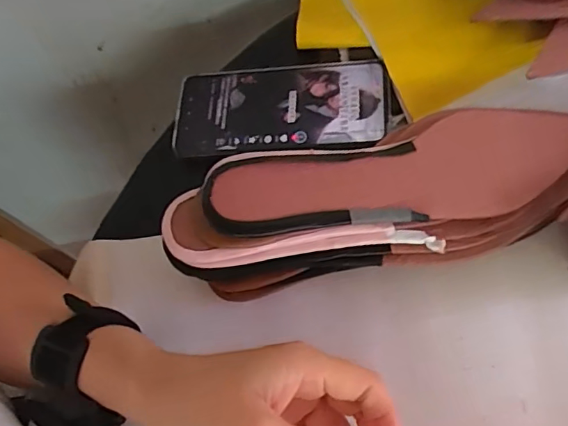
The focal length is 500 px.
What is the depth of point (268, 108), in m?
0.38
